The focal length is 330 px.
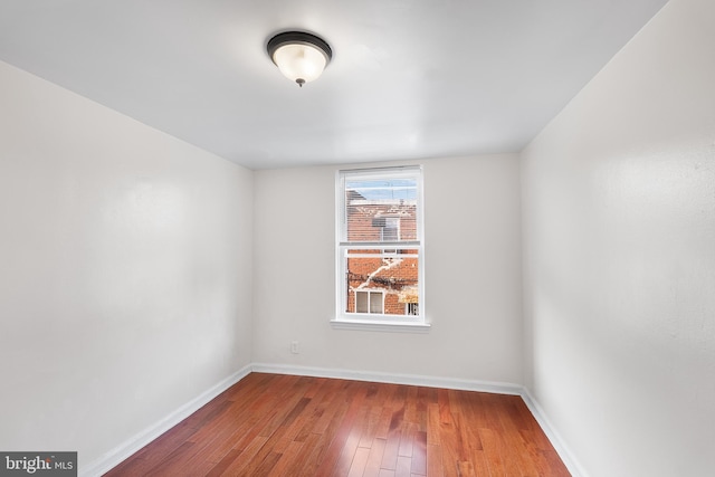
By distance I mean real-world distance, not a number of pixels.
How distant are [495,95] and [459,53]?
1.91 ft

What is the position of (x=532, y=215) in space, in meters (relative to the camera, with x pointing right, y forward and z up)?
(1.55, 2.89, 0.21)

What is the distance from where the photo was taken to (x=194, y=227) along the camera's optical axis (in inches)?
117

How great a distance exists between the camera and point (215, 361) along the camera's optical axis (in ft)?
10.6

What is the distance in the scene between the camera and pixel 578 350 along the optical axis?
2031 millimetres

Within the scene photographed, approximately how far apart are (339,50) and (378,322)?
107 inches

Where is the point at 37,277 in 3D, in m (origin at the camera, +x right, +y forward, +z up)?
(-1.74, 1.77, -0.21)

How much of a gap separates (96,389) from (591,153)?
3302mm

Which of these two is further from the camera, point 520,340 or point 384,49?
point 520,340

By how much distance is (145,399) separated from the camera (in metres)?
2.44

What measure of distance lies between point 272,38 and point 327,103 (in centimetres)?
70

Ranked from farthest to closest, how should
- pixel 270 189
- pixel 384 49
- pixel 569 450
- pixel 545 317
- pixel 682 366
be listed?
pixel 270 189 > pixel 545 317 > pixel 569 450 > pixel 384 49 > pixel 682 366

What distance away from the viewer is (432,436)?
8.20ft

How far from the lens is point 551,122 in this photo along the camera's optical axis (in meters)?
2.41

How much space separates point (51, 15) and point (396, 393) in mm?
3483

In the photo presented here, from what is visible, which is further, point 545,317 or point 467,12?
point 545,317

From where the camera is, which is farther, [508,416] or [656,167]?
[508,416]

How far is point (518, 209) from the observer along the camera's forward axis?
3248 millimetres

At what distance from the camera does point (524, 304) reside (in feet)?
10.3

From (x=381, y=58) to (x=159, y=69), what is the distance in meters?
1.16

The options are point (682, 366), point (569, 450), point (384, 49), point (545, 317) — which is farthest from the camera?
point (545, 317)

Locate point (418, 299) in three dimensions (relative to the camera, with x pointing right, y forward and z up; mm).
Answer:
(665, 3557, -671)

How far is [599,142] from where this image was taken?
1741 mm
